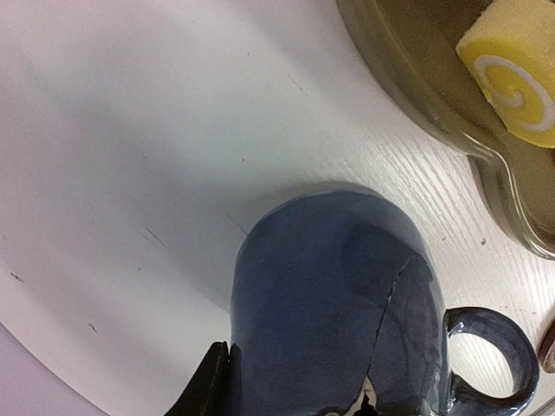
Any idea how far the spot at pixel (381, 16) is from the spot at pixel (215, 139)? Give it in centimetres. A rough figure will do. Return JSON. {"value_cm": 8}
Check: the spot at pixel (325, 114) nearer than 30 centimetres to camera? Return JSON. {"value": true}
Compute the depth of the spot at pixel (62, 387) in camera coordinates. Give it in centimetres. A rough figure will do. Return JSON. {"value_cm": 20}
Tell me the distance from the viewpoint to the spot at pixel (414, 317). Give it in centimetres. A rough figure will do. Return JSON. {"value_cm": 7}
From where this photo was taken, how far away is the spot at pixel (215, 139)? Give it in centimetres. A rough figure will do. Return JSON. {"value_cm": 12}
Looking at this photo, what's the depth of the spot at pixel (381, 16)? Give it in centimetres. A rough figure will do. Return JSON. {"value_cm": 9}
